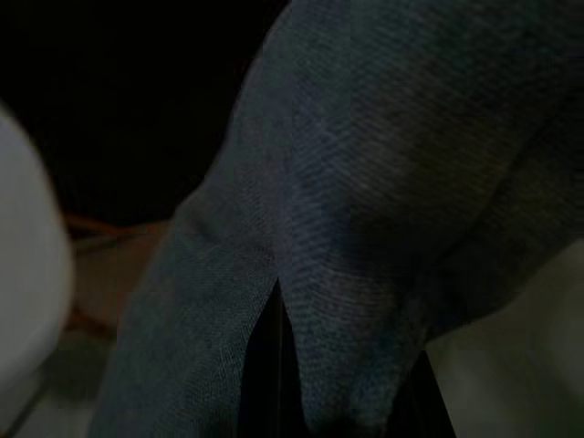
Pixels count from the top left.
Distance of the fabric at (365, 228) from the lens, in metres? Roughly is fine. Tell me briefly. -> About 0.06 m.
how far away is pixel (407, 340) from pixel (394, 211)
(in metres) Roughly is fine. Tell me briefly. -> It comes to 0.02 m.
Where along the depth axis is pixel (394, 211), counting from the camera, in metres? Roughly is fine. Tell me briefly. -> Looks like 0.06 m.
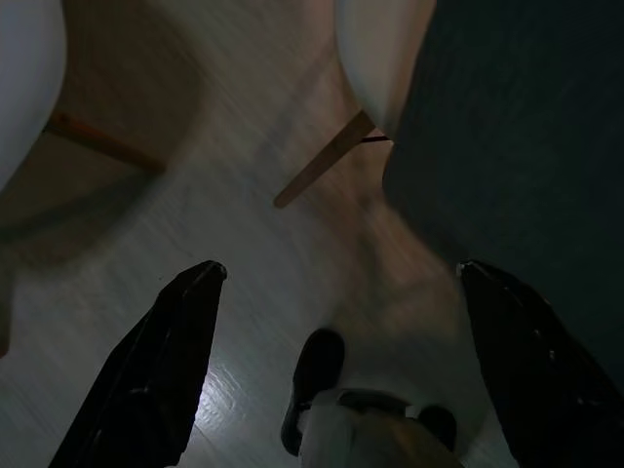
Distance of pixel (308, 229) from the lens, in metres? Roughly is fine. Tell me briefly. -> About 0.65 m.
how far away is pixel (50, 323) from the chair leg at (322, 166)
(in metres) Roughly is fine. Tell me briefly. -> It comes to 0.48 m.
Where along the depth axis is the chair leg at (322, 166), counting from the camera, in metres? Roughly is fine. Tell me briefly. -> Looks like 0.51 m.
